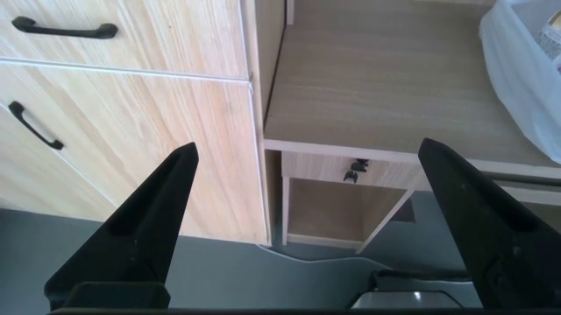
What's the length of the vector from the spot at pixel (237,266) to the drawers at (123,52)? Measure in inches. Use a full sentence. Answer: In the real scene, the spot at pixel (237,266) and the drawers at (123,52) are separated by 34.0 inches, point to point.
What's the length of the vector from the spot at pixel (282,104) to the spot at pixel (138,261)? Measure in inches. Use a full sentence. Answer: In the real scene, the spot at pixel (282,104) and the spot at pixel (138,261) are separated by 17.9 inches, point to point.
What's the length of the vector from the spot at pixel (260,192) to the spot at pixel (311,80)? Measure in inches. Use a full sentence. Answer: In the real scene, the spot at pixel (260,192) and the spot at pixel (311,80) are separated by 10.7 inches, point to point.
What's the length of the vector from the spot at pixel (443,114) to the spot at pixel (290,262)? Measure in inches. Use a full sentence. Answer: In the real scene, the spot at pixel (443,114) and the spot at pixel (290,262) are separated by 29.9 inches, point to point.
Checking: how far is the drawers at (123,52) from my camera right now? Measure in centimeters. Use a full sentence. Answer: The range from the camera to the drawers at (123,52) is 36.9 centimeters.
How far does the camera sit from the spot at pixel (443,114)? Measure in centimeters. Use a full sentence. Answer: Looking through the camera, the spot at pixel (443,114) is about 51.1 centimeters away.
